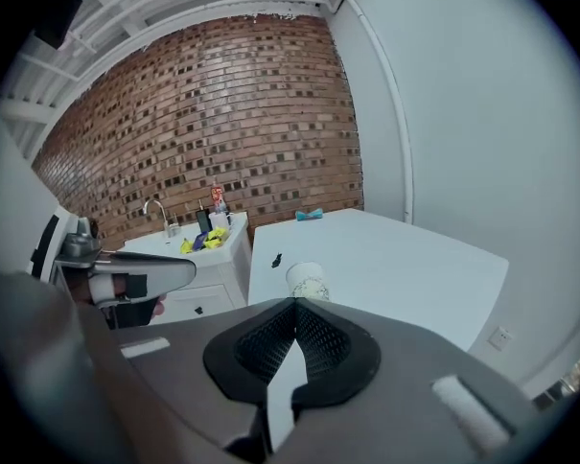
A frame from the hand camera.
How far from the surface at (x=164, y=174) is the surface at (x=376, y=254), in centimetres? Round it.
Roughly 118 cm.

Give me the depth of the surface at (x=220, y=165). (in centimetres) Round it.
Roughly 77 cm from the viewpoint.

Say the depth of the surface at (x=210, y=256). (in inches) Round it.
It's about 16 in away.

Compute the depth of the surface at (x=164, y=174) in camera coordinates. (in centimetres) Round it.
I'd estimate 72 cm.

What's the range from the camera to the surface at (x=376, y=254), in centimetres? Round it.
I'd say 34 cm.

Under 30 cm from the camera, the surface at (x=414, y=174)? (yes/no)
No

